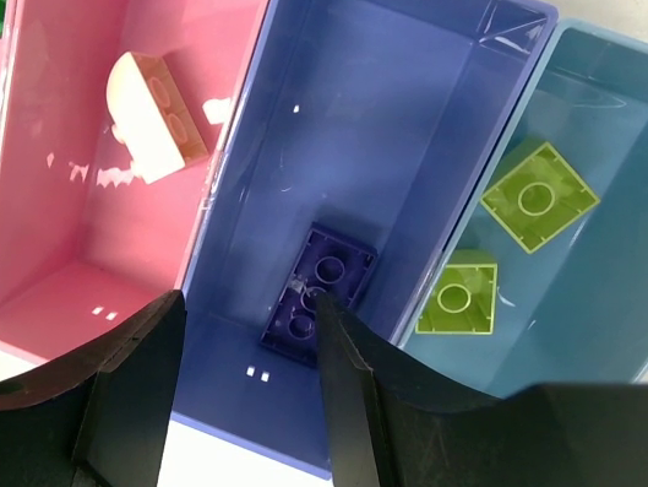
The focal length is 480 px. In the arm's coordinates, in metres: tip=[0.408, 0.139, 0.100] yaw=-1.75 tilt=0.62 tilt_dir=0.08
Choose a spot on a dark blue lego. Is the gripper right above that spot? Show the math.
Dark blue lego: at (336, 263)
Spot straight below the gripper: (286, 236)
Error right in the picture ≈ 0.023 m
Error up in the picture ≈ -0.009 m
Picture right, in the arm's axes = (cos(yaw), sin(yaw)) = (cos(-1.75), sin(-1.75)) = (-0.178, -0.984)
Picture up, in the arm's axes = (-sin(yaw), cos(yaw)) = (0.984, -0.178)
Move = error right × picture right + error up × picture up = 0.023 × (-0.178, -0.984) + (-0.009) × (0.984, -0.178) = (-0.013, -0.021) m
New position = tip + move = (0.408, 0.139) + (-0.013, -0.021) = (0.395, 0.118) m
Length of the move = √((-0.013)² + (-0.021)²) = 0.025 m
Lined up (within 0.02 m)? 0.025 ≥ 0.02, so no
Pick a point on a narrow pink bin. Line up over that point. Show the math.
Narrow pink bin: at (98, 282)
Spot straight below the gripper: (286, 236)
Error right in the picture ≈ -0.092 m
Error up in the picture ≈ -0.026 m
Picture right, in the arm's axes = (cos(yaw), sin(yaw)) = (cos(-1.75), sin(-1.75)) = (-0.178, -0.984)
Picture up, in the arm's axes = (-sin(yaw), cos(yaw)) = (0.984, -0.178)
Move = error right × picture right + error up × picture up = -0.092 × (-0.178, -0.984) + (-0.026) × (0.984, -0.178) = (-0.009, 0.095) m
New position = tip + move = (0.408, 0.139) + (-0.009, 0.095) = (0.399, 0.234) m
Length of the move = √((-0.009)² + 0.095²) = 0.095 m
Already lined up (within 0.02 m)? 0.095 ≥ 0.02, so no
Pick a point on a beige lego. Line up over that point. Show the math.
Beige lego: at (156, 115)
Spot straight below the gripper: (286, 236)
Error right in the picture ≈ -0.045 m
Error up in the picture ≈ 0.055 m
Picture right, in the arm's axes = (cos(yaw), sin(yaw)) = (cos(-1.75), sin(-1.75)) = (-0.178, -0.984)
Picture up, in the arm's axes = (-sin(yaw), cos(yaw)) = (0.984, -0.178)
Move = error right × picture right + error up × picture up = -0.045 × (-0.178, -0.984) + 0.055 × (0.984, -0.178) = (0.062, 0.034) m
New position = tip + move = (0.408, 0.139) + (0.062, 0.034) = (0.470, 0.173) m
Length of the move = √(0.062² + 0.034²) = 0.071 m
Already lined up (within 0.02 m)? 0.071 ≥ 0.02, so no
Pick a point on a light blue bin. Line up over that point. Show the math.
Light blue bin: at (599, 306)
Spot straight below the gripper: (286, 236)
Error right in the picture ≈ 0.122 m
Error up in the picture ≈ -0.013 m
Picture right, in the arm's axes = (cos(yaw), sin(yaw)) = (cos(-1.75), sin(-1.75)) = (-0.178, -0.984)
Picture up, in the arm's axes = (-sin(yaw), cos(yaw)) = (0.984, -0.178)
Move = error right × picture right + error up × picture up = 0.122 × (-0.178, -0.984) + (-0.013) × (0.984, -0.178) = (-0.035, -0.118) m
New position = tip + move = (0.408, 0.139) + (-0.035, -0.118) = (0.373, 0.021) m
Length of the move = √((-0.035)² + (-0.118)²) = 0.123 m
Already lined up (within 0.02 m)? 0.123 ≥ 0.02, so no
